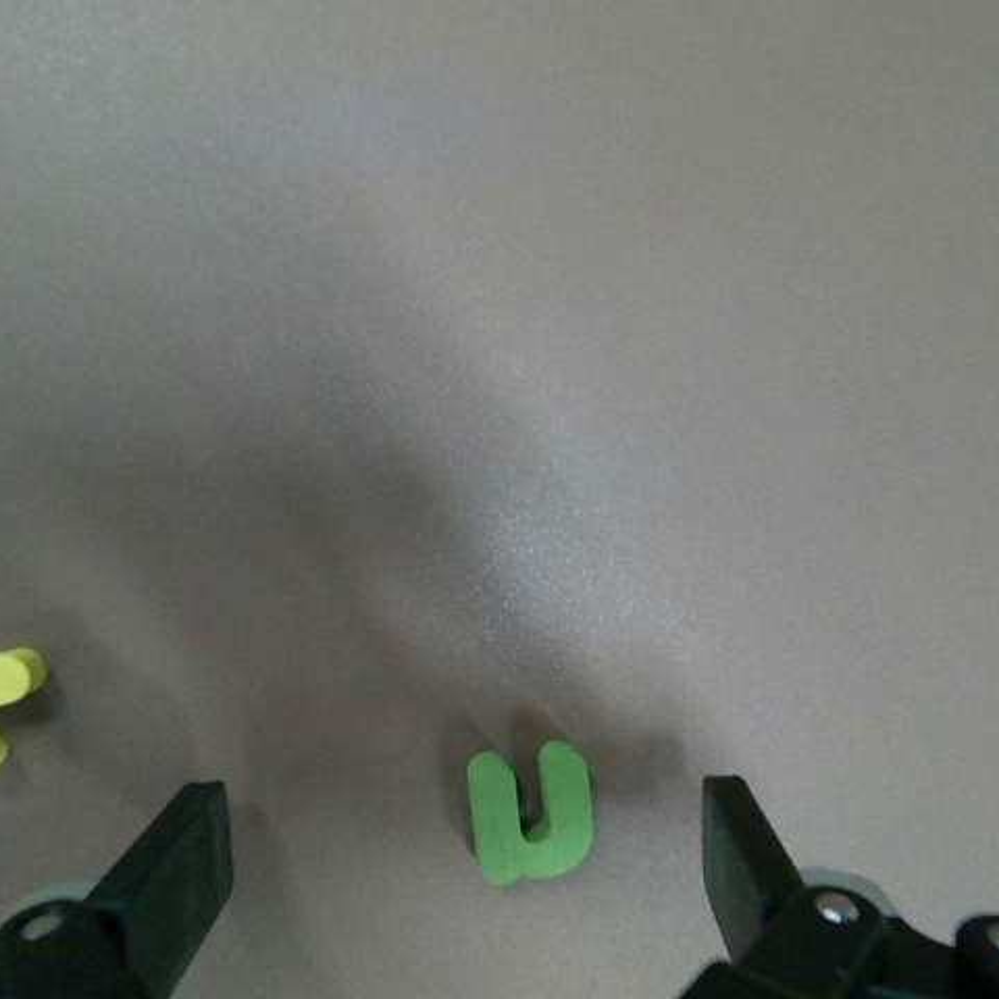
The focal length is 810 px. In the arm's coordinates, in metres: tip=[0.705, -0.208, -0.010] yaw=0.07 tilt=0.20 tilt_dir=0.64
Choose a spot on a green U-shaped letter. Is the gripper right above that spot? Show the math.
Green U-shaped letter: at (533, 856)
Going straight down, the gripper lands at: (467, 796)
Error right in the image ≈ 0.010 m
Error up in the image ≈ -0.008 m
Image right, in the arm's axes = (cos(yaw), sin(yaw)) = (cos(0.07), sin(0.07)) = (0.998, 0.070)
Image up, in the arm's axes = (-sin(yaw), cos(yaw)) = (-0.070, 0.998)
Move = error right × image right + error up × image up = 0.010 × (0.998, 0.070) + (-0.008) × (-0.070, 0.998) = (0.011, -0.007) m
New position = tip + move = (0.705, -0.208) + (0.011, -0.007) = (0.716, -0.215) m
Distance to move = √(0.011² + (-0.007)²) = 0.013 m
Lined up (within 0.02 m)? 0.013 < 0.02, so yes
